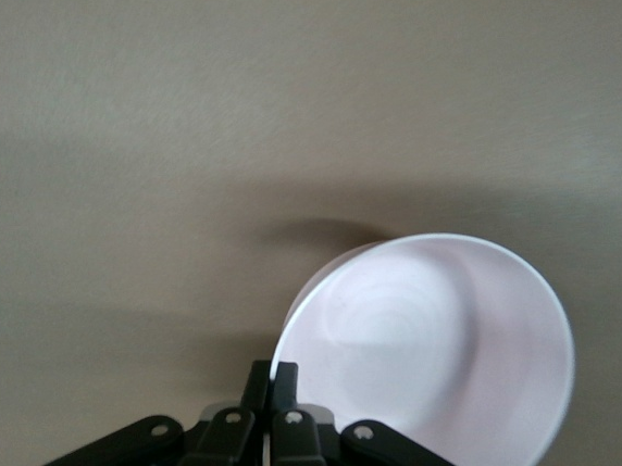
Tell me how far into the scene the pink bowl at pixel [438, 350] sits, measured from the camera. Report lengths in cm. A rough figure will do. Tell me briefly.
It's about 20 centimeters away.
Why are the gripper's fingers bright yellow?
They aren't yellow; they're black.
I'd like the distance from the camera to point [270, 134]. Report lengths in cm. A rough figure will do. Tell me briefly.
Approximately 19 centimeters.
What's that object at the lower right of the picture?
A pale pinkish-white bowl or cup
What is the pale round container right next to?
The black gripper's fingers
